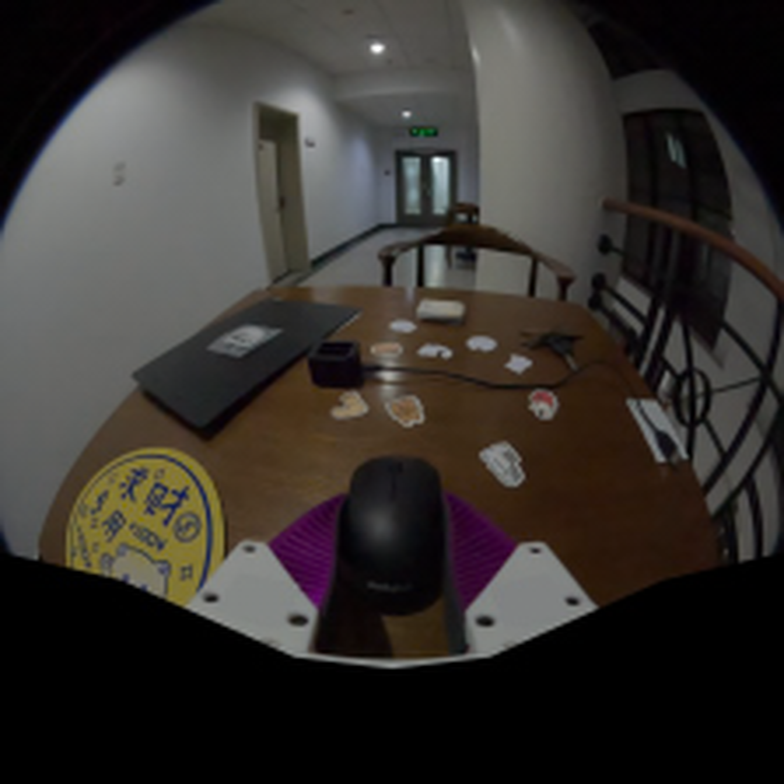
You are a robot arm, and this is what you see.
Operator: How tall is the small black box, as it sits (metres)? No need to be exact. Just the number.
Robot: 0.03
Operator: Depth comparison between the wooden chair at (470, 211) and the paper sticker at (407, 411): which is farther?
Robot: wooden chair
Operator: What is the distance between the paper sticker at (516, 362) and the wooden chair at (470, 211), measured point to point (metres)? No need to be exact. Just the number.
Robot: 3.96
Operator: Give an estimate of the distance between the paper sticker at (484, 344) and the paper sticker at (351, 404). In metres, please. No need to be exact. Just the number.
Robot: 0.20
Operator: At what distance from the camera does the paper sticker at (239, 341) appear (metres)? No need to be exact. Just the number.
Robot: 0.39
